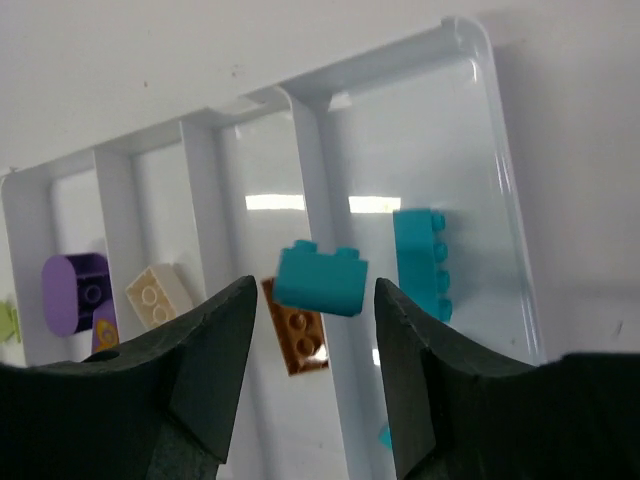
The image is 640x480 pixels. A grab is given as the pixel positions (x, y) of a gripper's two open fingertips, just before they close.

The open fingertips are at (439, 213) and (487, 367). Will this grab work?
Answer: No

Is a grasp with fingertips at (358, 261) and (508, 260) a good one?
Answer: No

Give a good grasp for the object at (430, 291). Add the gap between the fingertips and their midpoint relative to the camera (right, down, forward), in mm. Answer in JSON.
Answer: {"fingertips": [[410, 185], [448, 337]], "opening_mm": 86, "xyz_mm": [56, 12, 216]}

